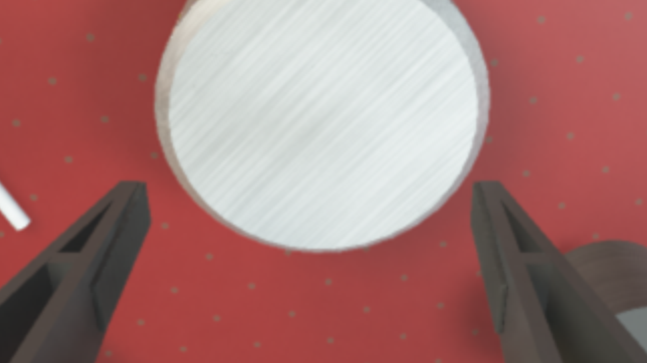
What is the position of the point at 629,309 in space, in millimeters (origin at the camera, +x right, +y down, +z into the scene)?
(91, 38, 225)

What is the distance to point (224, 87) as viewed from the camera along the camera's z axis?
0.183 m

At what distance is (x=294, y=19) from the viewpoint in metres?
0.175

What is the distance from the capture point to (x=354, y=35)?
0.177 metres

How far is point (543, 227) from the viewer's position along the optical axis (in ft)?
0.822

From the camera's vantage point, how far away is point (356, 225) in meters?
0.205

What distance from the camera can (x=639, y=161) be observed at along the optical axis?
0.784ft

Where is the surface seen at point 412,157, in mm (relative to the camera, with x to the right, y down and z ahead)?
(23, -6, 195)

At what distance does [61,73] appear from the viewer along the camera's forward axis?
21.7cm

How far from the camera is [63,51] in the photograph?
214 millimetres

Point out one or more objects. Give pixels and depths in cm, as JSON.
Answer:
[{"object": "can", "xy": [320, 91], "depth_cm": 18.5}]
